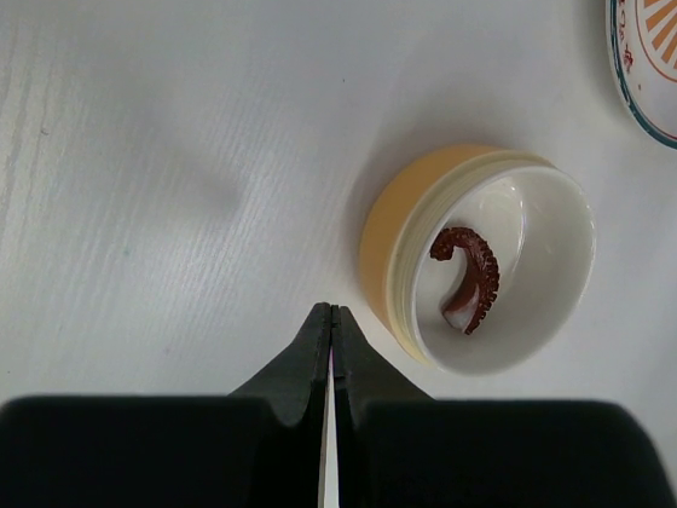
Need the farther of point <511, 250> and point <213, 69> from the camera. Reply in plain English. Of point <511, 250> and point <213, 69>, the one with the larger depth is point <511, 250>.
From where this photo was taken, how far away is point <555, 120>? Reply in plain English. The estimated depth of point <555, 120> from the camera is 26.9 cm.
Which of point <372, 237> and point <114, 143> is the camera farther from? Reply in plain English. Seen from the camera, of point <372, 237> and point <114, 143> the further one is point <372, 237>.
